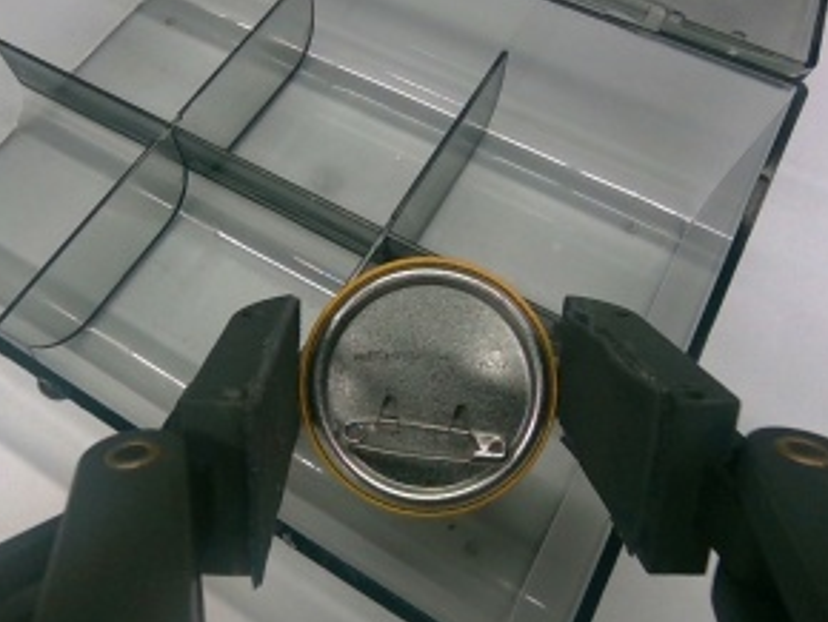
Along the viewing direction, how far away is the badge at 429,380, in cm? 9.3 centimeters.
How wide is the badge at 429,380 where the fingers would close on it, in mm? 37 millimeters.
